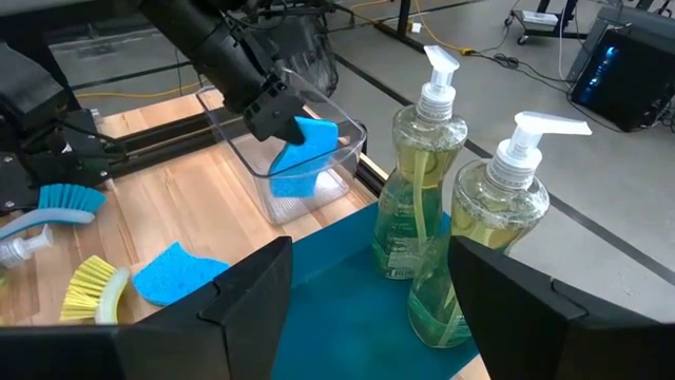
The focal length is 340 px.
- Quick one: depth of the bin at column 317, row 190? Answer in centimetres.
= 44.9
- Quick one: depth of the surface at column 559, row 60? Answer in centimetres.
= 288.9
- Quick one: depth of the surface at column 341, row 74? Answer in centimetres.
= 262.6
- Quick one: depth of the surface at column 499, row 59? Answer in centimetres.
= 288.8
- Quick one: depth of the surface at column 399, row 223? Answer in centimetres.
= 34.3
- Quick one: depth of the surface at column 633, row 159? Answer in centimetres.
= 201.0
